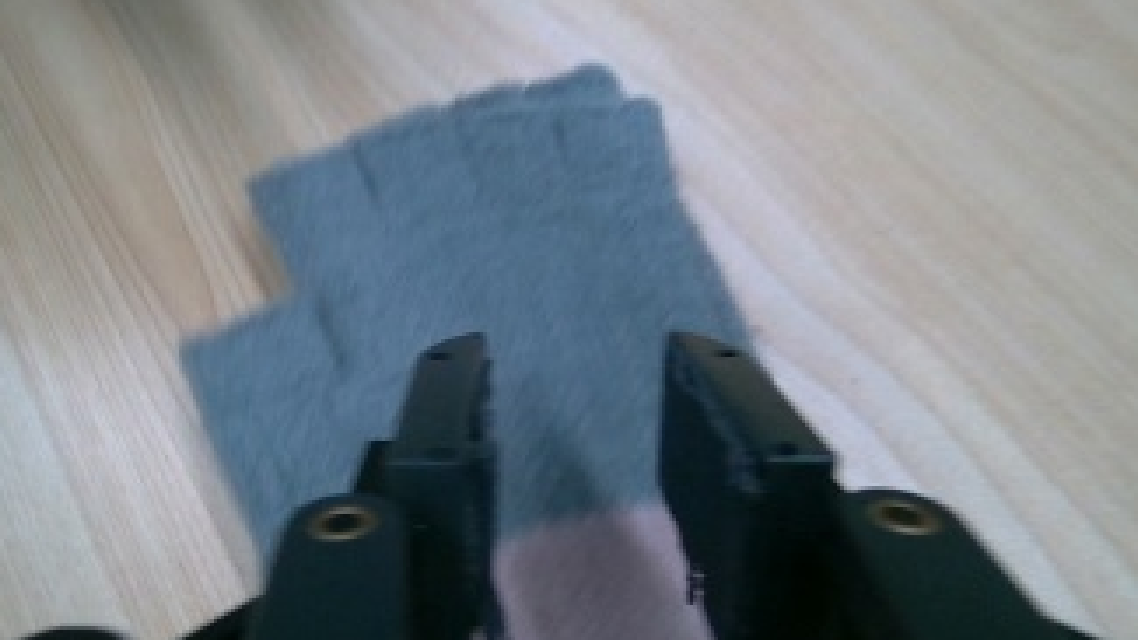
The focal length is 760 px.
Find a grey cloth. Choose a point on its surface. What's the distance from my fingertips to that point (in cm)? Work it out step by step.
Where the fingertips would meet: at (570, 386), depth ~ 11.2 cm
Grey cloth: at (488, 218), depth ~ 17.1 cm
Forward = object depth - fingertip depth = 17.1 - 11.2 = 5.9 cm
Right of the fingertips ~ -1.4 cm
Down from the fingertips ~ -3.4 cm
Total distance = sqrt(forward**2 + right**2 + down**2) = sqrt(5.9**2 + (-1.4)**2 + (-3.4)**2) = 7.0 cm
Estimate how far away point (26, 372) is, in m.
0.169
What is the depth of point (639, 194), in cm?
17.7
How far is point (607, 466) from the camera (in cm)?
14.7
